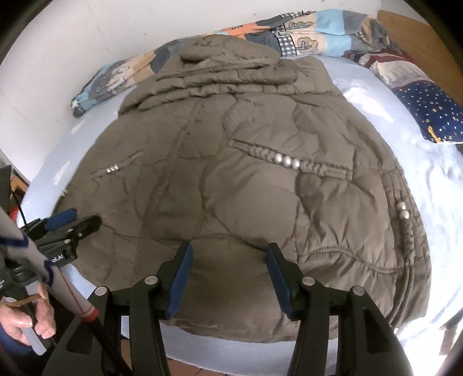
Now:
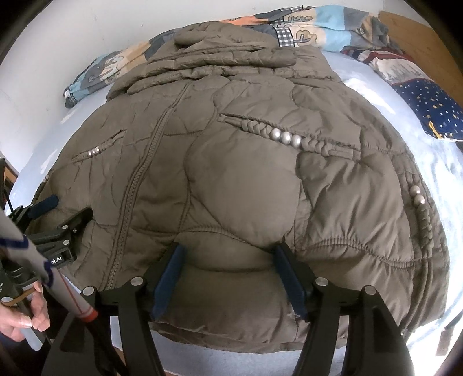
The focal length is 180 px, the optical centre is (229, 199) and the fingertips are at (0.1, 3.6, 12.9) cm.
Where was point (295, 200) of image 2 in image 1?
[294, 214]
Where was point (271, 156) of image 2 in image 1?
[274, 177]
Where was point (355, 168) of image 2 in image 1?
[347, 186]
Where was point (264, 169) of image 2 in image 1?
[268, 189]
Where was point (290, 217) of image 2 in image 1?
[290, 227]
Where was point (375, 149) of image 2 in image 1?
[366, 168]
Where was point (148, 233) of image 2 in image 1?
[167, 242]
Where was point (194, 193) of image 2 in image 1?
[207, 209]
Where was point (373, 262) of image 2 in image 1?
[363, 268]
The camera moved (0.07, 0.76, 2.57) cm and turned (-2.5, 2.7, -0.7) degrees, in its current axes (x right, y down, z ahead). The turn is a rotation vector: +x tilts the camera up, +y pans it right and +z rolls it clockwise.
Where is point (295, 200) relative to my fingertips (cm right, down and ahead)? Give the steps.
In image 1: (294, 214)
Lens distortion: too large to triangulate
Depth by eye ≈ 11.8 cm
Right of the camera ≈ 4.5 cm
Down from the camera ≈ 0.1 cm
Offset = (right, down, depth) − fingertips = (4.5, 0.1, 11.8) − (0.1, 3.6, 12.9) = (4.4, -3.5, -1.1) cm
Between the fingers? no
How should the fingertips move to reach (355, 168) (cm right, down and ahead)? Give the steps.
In image 1: (347, 186)
Lens distortion: too large to triangulate
Depth by eye ≈ 11.2 cm
Right of the camera ≈ 9.7 cm
Down from the camera ≈ -2.4 cm
Offset = (right, down, depth) − fingertips = (9.7, -2.4, 11.2) − (0.1, 3.6, 12.9) = (9.6, -6.0, -1.7) cm
Between the fingers? no
